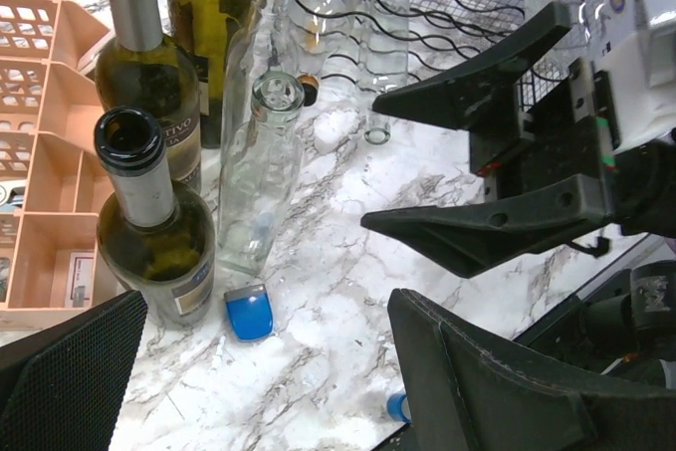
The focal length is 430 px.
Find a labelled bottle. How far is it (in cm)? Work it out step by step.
Location: (155, 241)
Opposite edges: (98, 217), (210, 214)
Span in the image = √((210 − 98)² + (217 − 214)²) = 112 px
Physical span ≈ 6.7 cm
Distance = focal length × physical span ÷ span in the image = 430 × 6.7 ÷ 112 = 25.7 cm
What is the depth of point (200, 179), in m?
0.46
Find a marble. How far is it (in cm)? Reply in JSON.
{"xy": [264, 408], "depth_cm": 42.2}
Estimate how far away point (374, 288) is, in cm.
48.6
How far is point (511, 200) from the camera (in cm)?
22.6
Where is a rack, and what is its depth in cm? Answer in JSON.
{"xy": [0, 79], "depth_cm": 43.5}
